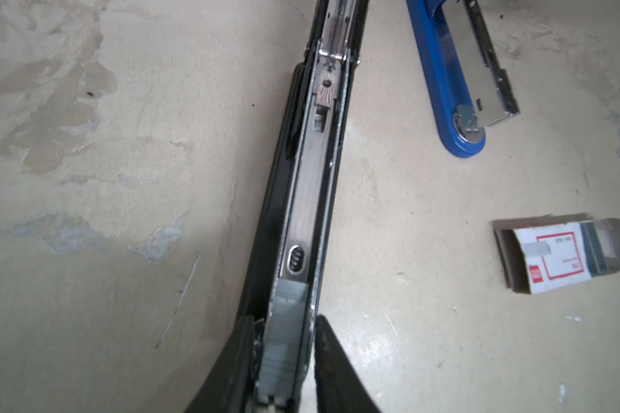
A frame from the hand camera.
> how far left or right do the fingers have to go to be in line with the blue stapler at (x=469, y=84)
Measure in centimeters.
13.0 cm right
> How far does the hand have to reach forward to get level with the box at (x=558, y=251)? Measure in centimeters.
6.7 cm
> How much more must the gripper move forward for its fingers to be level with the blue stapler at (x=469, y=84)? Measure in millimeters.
112 mm
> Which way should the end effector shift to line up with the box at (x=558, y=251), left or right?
right
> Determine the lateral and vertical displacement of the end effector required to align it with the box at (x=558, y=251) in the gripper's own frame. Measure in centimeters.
19.4 cm right, then 2.0 cm down
